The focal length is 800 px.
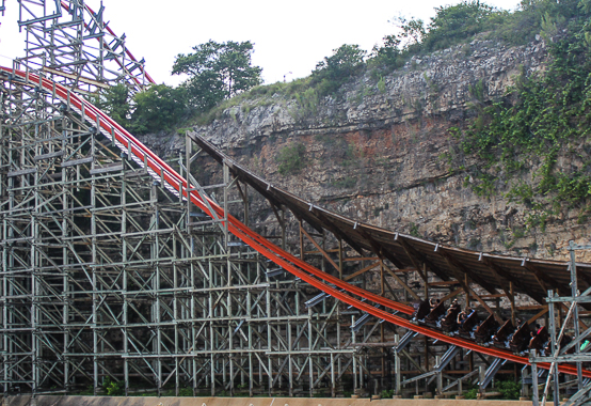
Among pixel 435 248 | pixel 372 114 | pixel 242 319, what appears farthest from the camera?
pixel 372 114

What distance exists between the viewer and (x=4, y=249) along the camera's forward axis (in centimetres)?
2881

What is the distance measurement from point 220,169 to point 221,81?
302 inches

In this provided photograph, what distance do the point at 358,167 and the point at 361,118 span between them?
2.04 meters

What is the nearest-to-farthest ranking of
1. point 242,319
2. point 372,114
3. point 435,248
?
point 435,248 → point 242,319 → point 372,114

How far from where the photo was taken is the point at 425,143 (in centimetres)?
2914

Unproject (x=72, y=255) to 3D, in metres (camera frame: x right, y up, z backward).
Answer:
(-8.34, -1.97, -30.01)

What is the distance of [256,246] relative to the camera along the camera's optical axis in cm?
2467

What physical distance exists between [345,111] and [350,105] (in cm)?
33

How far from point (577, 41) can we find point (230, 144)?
14697mm

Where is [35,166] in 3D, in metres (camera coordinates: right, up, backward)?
(-9.42, 1.34, -29.15)

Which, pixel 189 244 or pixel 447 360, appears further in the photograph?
pixel 189 244

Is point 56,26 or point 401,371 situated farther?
point 56,26

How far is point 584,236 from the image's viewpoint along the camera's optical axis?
24.1 m

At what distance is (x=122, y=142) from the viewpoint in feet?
90.8

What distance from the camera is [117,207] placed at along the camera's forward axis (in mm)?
26165

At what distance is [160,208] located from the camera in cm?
2615

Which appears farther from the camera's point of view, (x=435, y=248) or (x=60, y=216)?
(x=60, y=216)

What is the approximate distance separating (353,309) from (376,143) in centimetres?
849

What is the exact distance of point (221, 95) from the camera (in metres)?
39.5

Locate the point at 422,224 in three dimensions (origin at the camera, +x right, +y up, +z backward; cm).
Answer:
(448, -77, -2810)

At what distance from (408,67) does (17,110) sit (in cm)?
1547

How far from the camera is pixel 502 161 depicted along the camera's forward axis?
27.0 meters
